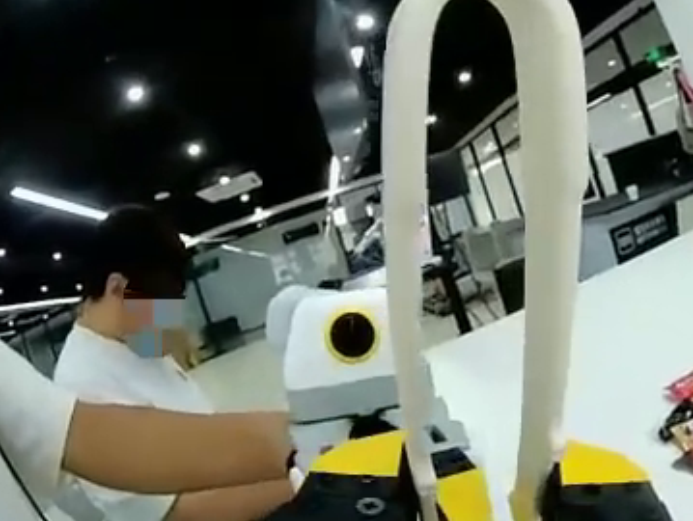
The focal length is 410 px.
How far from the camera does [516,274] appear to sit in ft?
8.74

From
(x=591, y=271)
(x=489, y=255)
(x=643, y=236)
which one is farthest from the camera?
(x=489, y=255)

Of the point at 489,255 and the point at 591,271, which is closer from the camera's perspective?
the point at 591,271

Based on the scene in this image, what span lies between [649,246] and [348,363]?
7.938ft

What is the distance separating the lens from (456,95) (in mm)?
4977

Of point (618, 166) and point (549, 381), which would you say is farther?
point (618, 166)

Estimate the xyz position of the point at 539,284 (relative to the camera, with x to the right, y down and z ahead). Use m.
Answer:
(0.031, 0.004, 0.061)

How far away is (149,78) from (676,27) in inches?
155.98

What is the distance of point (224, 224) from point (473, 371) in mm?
5381

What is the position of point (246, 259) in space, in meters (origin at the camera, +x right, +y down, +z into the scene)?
(-1.388, -0.010, 5.466)

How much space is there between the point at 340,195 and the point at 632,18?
3943 mm

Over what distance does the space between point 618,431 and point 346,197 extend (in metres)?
4.98

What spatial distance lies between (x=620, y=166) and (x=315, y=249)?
3803 millimetres

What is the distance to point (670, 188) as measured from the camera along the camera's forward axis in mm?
1891

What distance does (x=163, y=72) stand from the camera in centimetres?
286.0

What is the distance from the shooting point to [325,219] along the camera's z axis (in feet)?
17.58

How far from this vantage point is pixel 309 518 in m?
0.07

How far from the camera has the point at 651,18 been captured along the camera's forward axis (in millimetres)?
2394

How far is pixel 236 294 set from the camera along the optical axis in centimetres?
541.9

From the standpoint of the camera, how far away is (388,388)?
0.20 m

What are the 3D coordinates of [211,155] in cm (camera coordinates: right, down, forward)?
(-167.7, -120.6, 459.4)

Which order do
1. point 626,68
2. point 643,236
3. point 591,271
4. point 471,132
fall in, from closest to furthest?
point 643,236
point 591,271
point 626,68
point 471,132

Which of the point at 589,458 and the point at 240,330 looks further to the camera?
the point at 240,330
